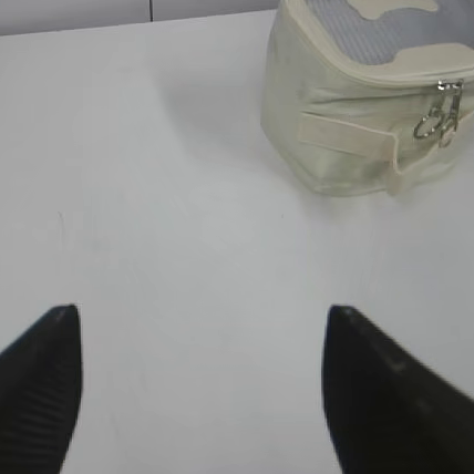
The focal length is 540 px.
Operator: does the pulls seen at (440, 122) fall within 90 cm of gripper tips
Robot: Yes
